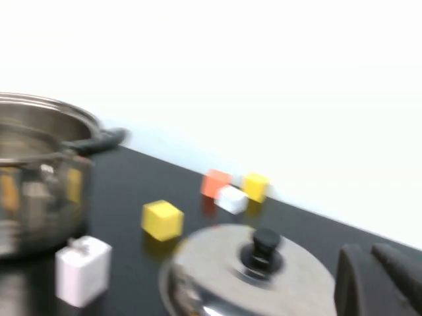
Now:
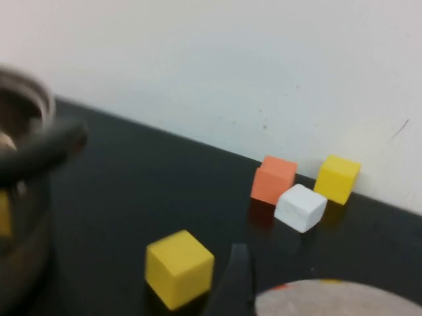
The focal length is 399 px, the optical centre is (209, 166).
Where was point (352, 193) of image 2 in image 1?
[265, 196]
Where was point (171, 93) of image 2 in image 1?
[153, 129]
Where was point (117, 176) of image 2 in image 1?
[118, 178]
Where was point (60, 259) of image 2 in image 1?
[93, 216]
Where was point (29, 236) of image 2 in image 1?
[88, 192]
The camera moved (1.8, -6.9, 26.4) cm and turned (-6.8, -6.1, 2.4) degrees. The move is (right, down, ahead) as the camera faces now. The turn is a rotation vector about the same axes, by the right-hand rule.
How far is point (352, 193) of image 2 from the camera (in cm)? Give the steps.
Same point in image 1: (265, 196)
Lens distortion: small
Without the rotation = (265, 196) rotated by (6.8, 6.1, -2.4) degrees = (309, 145)
Shift in y = 145 - 193 = -48 px
Pixels from centre = 145 - 166 = -21 px
Depth = (focal length * move down - pixels from centre * move ahead) / shift = (399 * (-6.9) - (-21) * 26.4) / (-48) = (-2753.1 - (-554.4)) / (-48) = -2198.7 / (-48) = 45.8 cm
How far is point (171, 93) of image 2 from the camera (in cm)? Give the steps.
Same point in image 1: (153, 129)
Lens distortion: small
Without the rotation = (153, 129) rotated by (6.8, 6.1, -2.4) degrees = (193, 83)
Shift in x = 193 - 171 = 22 px
Pixels from centre = 193 - 209 = -16 px
Depth = (focal length * move right - pixels from centre * move ahead) / shift = (399 * 1.8 - (-16) * 26.4) / 22 = (718.2 - (-422.4)) / 22 = 1140.6 / 22 = 51.8 cm
